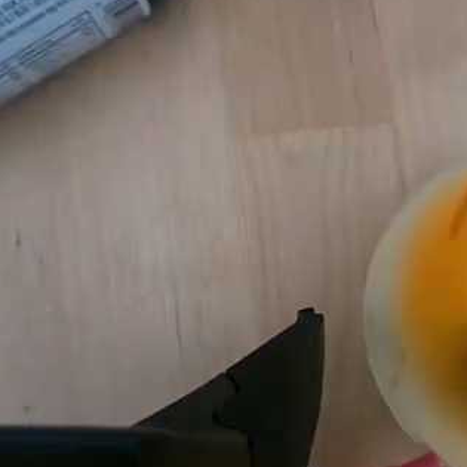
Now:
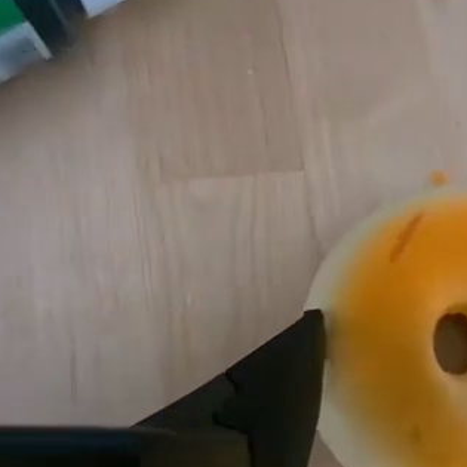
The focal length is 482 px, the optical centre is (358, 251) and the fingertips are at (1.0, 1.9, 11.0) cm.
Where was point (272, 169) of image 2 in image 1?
[360, 121]
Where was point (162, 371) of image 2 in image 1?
[258, 324]
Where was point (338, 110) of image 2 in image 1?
[425, 62]
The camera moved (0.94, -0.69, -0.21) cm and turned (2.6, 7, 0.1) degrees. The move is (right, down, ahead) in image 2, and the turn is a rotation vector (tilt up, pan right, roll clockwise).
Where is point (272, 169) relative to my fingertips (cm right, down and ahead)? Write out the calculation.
In image 1: (360, 121)
Lens distortion: small
Corrected for the turn = (360, 121) rotated by (-2.6, -7, -0.1) degrees = (301, 143)
Disparity in x = 301 - 272 = 29 px
Pixels from centre = 301 - 358 = -57 px
Depth = (focal length * move right - pixels from centre * move ahead) / disparity = (482 * 0.94 - (-57) * (-0.21)) / 29 = (453.08 - 11.97) / 29 = 441.11 / 29 = 15.2 cm
Right of the camera = (x - centre x) * depth / focal length = (272 - 358) * 15.2 / 482 = -2.7 cm
Down from the camera = (y - centre y) * depth / focal length = (169 - 251) * 15.2 / 482 = -2.6 cm
From the fingertips = (right, down, depth) - fingertips = (-2.7, -2.6, 15.2) - (1.0, 1.9, 11.0) = (-3.7, -4.5, 4.2) cm
Between the fingers? no
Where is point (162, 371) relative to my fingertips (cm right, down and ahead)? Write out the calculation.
In image 1: (258, 324)
Lens distortion: small
Corrected for the turn = (258, 324) rotated by (-2.6, -7, -0.1) degrees = (194, 350)
Disparity in x = 194 - 162 = 32 px
Pixels from centre = 194 - 358 = -164 px
Depth = (focal length * move right - pixels from centre * move ahead) / disparity = (482 * 0.94 - (-164) * (-0.21)) / 32 = (453.08 - 34.44) / 32 = 418.64 / 32 = 13.1 cm
Right of the camera = (x - centre x) * depth / focal length = (162 - 358) * 13.1 / 482 = -5.3 cm
Down from the camera = (y - centre y) * depth / focal length = (371 - 251) * 13.1 / 482 = 3.3 cm
From the fingertips = (right, down, depth) - fingertips = (-5.3, 3.3, 13.1) - (1.0, 1.9, 11.0) = (-6.3, 1.4, 2.1) cm
Between the fingers? no
